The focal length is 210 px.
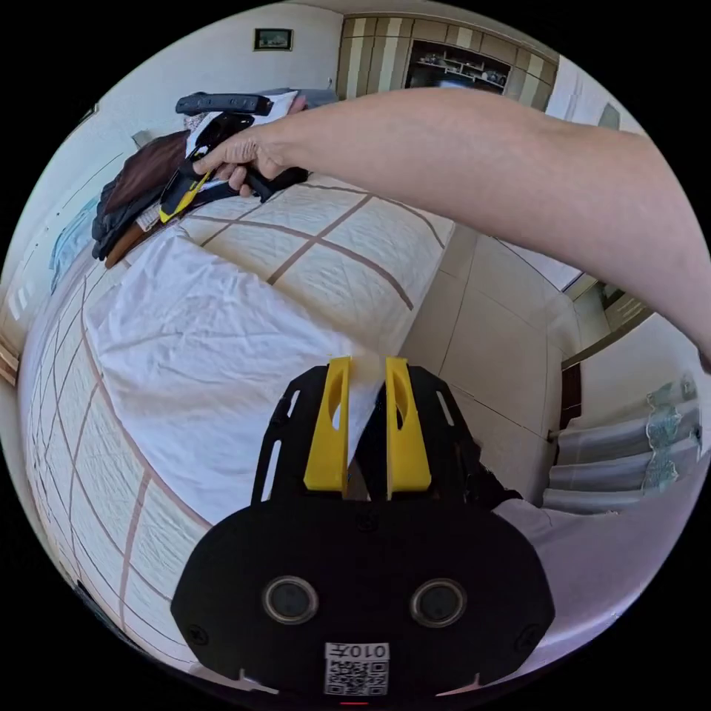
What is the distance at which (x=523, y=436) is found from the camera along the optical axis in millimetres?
849

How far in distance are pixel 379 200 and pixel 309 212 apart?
0.145 metres

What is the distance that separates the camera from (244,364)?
199 mm

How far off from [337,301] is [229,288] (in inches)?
5.47

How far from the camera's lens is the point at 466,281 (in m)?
1.196

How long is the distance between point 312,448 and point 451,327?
1114mm

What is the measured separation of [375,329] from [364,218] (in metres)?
0.217

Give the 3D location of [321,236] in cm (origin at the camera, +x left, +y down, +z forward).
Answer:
(5.9, -20.3, 29.3)

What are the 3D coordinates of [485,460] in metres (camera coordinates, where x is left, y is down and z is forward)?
(-0.591, 0.445, 0.797)

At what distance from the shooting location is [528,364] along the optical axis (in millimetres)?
1016

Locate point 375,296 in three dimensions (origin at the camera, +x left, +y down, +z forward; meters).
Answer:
(-0.024, -0.093, 0.278)

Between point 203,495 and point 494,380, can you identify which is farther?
point 494,380

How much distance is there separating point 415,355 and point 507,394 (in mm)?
559

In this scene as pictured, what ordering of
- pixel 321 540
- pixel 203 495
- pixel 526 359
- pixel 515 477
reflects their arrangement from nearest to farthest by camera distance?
pixel 321 540, pixel 203 495, pixel 515 477, pixel 526 359

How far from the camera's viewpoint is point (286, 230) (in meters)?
0.296

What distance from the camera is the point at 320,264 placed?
272 millimetres

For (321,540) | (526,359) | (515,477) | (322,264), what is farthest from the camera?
(526,359)

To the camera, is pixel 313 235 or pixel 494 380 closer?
pixel 313 235

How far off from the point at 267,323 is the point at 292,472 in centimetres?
18.4

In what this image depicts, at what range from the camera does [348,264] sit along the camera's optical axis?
0.279 m

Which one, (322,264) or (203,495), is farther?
(322,264)

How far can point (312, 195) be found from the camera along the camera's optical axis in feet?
1.141

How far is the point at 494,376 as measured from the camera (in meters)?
0.957
